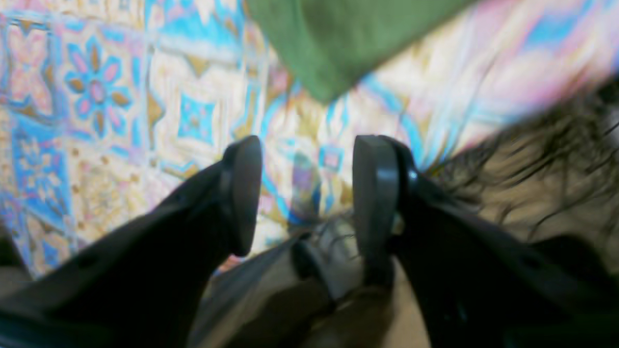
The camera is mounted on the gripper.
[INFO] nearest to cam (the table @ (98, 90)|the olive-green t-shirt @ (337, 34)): The olive-green t-shirt
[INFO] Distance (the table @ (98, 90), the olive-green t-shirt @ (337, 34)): 0.179 meters
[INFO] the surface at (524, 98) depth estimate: 0.113 meters
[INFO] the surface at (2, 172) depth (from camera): 0.278 meters
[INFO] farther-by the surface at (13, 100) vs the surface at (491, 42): 0.132 meters
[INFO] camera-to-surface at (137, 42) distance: 0.182 meters
